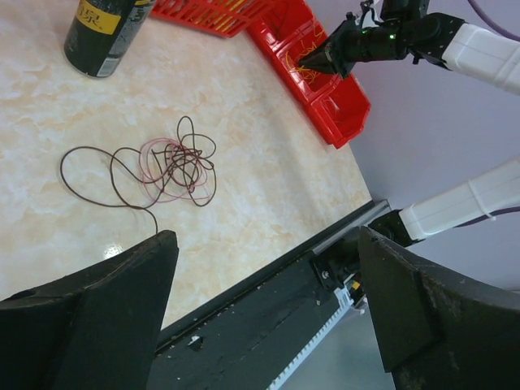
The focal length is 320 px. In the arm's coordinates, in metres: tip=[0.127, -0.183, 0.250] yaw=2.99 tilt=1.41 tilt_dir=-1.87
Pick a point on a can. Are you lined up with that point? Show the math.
Can: at (106, 26)
Where the gripper would land if lowered straight down: (97, 298)
Offset right in the image ≈ -0.079 m, ignoring height (the point only appears right of the landing spot because of the viewpoint)
Offset up in the image ≈ 0.237 m
Image right, in the arm's axes = (cos(yaw), sin(yaw)) = (cos(2.99), sin(2.99)) = (-0.989, 0.151)
Image up, in the arm's axes = (-sin(yaw), cos(yaw)) = (-0.151, -0.989)
Move = offset right · image right + offset up · image up = -0.079 · (-0.989, 0.151) + 0.237 · (-0.151, -0.989) = (0.042, -0.246) m
Goal = tip + move = (0.127, -0.183) + (0.042, -0.246) = (0.169, -0.429) m
Length of the move = √(0.042² + (-0.246)²) = 0.250 m
Lined up (within 0.02 m)? 0.250 ≥ 0.02, so no
